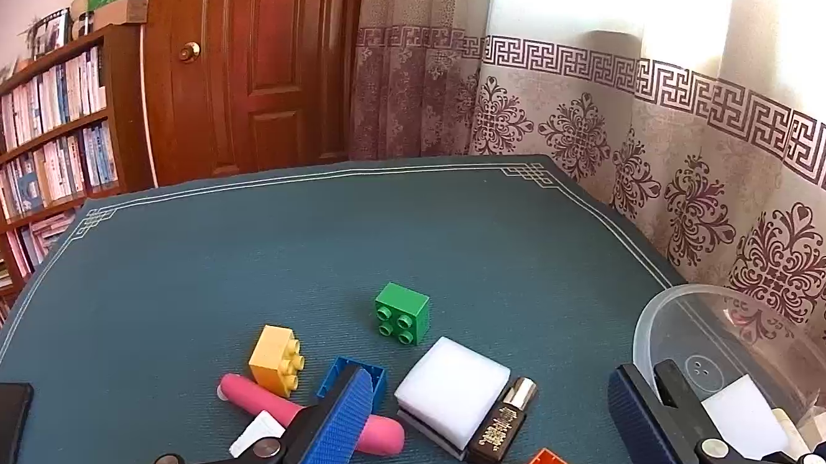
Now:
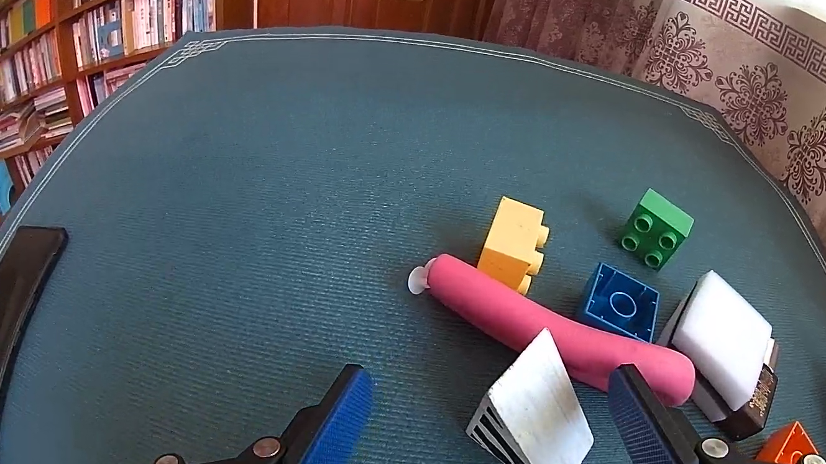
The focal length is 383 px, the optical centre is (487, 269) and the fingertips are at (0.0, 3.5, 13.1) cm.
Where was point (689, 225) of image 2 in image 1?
[423, 304]
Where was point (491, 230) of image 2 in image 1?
[255, 351]
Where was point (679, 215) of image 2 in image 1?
[416, 298]
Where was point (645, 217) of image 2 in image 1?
[382, 309]
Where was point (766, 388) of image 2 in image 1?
[504, 425]
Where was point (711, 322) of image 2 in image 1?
[429, 383]
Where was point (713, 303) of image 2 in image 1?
[434, 366]
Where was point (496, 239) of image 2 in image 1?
[256, 357]
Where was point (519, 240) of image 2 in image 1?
[271, 354]
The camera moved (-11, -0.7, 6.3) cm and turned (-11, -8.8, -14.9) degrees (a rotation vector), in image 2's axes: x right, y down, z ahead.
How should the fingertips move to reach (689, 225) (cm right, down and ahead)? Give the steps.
Same point in image 1: (423, 304)
Lens distortion: too large to triangulate
Depth by eye: about 18.2 cm
Right of the camera: about 10.7 cm
Down from the camera: about -2.3 cm
Offset = (right, down, depth) - fingertips = (10.7, -2.3, 18.2) - (0.0, 3.5, 13.1) = (10.7, -5.8, 5.1) cm
Between the fingers? no
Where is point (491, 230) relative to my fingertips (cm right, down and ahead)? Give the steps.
Same point in image 1: (255, 351)
Lens distortion: too large to triangulate
Depth by eye: about 14.8 cm
Right of the camera = (x - centre x) * depth / focal length = (491 - 487) * 14.8 / 383 = 0.2 cm
Down from the camera = (y - centre y) * depth / focal length = (230 - 269) * 14.8 / 383 = -1.5 cm
Offset = (right, down, depth) - fingertips = (0.2, -1.5, 14.8) - (0.0, 3.5, 13.1) = (0.2, -5.0, 1.7) cm
Between the fingers? no
